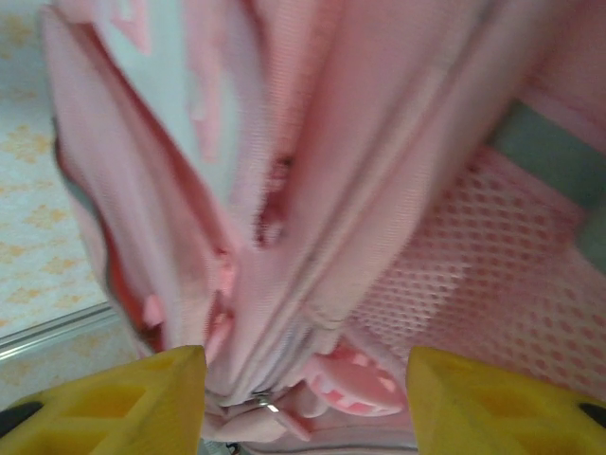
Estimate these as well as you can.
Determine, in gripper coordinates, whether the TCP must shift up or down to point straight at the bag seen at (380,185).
Up.
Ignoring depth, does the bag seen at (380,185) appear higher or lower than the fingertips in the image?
Higher.
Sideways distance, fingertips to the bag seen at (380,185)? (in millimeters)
16 millimeters to the right.
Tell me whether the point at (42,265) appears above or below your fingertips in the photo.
Above.
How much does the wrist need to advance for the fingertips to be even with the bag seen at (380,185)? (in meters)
0.008 meters.
